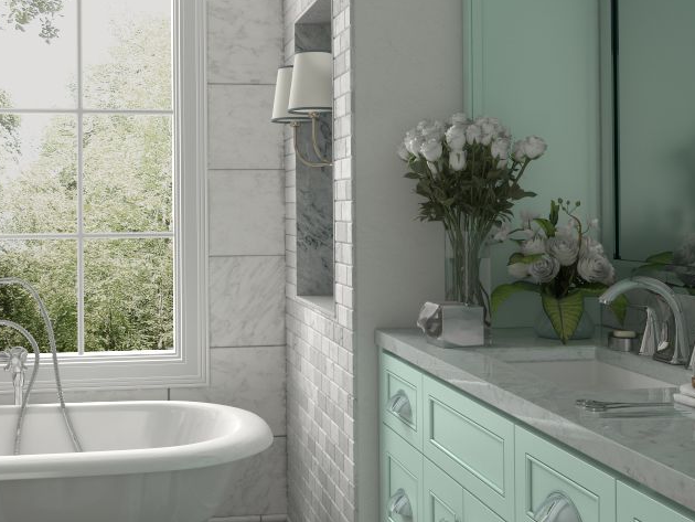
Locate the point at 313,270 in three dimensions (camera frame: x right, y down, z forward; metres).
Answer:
(-0.14, 0.04, 3.93)

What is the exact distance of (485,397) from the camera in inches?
84.4

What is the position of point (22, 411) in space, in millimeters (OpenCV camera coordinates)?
(-1236, 572, 3678)

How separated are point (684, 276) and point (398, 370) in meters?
0.80

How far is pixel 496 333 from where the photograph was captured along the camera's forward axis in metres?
2.93

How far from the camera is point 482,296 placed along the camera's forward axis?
2.80 metres

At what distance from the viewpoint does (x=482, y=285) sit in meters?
2.80

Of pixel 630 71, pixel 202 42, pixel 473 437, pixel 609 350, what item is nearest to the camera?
pixel 473 437

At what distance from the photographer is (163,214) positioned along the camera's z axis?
9.06 meters

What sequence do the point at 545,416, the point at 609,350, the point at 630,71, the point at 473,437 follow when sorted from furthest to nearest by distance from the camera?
1. the point at 630,71
2. the point at 609,350
3. the point at 473,437
4. the point at 545,416

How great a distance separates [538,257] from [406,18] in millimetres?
851

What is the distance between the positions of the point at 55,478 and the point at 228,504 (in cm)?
131

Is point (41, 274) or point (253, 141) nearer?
point (253, 141)

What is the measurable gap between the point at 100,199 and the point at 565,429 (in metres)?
7.68

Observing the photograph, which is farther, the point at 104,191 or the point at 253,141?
the point at 104,191

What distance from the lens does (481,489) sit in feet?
7.22

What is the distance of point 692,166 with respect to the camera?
265 cm

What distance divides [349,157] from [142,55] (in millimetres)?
6418

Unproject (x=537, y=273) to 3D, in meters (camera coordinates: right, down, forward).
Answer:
(0.52, 0.03, 2.76)

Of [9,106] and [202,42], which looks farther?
[9,106]

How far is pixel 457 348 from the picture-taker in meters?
2.63

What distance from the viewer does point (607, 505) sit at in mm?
1650

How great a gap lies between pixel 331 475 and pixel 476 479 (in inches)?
47.0
